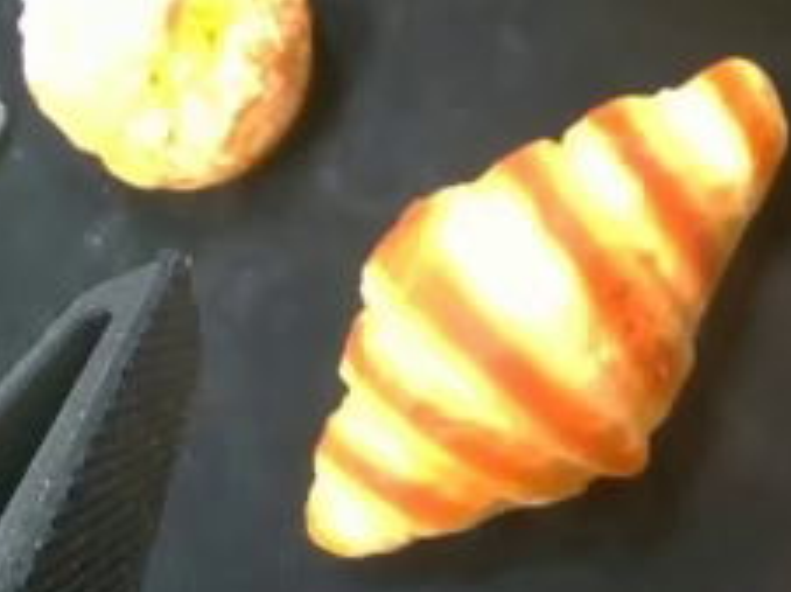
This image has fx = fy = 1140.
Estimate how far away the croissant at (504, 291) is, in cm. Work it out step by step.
True size ~ 8.0 cm
Opposite edges: (382, 238), (690, 374)
Size in pixels = sqrt((690 - 382)**2 + (374 - 238)**2) = 337 px
Depth = focal length * true size / size in pixels = 1140 * 8.0 / 337 = 27.1 cm
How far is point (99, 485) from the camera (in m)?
0.098
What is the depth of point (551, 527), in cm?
28.3
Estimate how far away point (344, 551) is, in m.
0.284
